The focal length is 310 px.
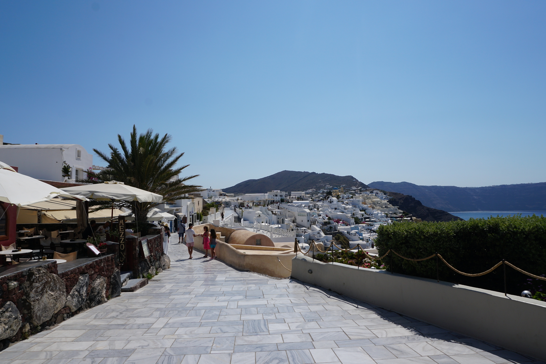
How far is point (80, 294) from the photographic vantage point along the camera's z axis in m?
5.54

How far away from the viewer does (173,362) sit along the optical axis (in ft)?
11.3

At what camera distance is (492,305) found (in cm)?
403

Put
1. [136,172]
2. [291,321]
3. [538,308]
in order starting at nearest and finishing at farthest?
[538,308], [291,321], [136,172]

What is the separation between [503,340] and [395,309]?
1.82m

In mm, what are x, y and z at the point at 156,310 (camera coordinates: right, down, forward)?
(-2098, 2329, 5562)

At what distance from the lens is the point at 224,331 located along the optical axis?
4.41m

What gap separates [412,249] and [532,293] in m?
1.67

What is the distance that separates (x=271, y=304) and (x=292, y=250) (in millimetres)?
7419

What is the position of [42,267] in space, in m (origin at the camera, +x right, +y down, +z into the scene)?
(-3.45, 1.29, 4.61)

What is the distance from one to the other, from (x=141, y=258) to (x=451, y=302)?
7687mm

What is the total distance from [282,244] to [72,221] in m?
11.3

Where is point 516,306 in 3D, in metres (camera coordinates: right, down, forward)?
(2.98, 1.52, 3.77)

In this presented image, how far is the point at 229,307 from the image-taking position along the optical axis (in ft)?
19.1

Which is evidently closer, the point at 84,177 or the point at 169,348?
the point at 169,348

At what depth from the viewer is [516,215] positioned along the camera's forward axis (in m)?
5.19

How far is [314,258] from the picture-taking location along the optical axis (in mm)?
8898

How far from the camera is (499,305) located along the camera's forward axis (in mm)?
3959

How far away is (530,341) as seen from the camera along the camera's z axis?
3.61m

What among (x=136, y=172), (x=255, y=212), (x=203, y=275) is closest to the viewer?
(x=203, y=275)

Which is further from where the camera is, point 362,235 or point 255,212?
point 255,212

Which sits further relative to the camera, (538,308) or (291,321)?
(291,321)

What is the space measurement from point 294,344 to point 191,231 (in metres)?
10.5
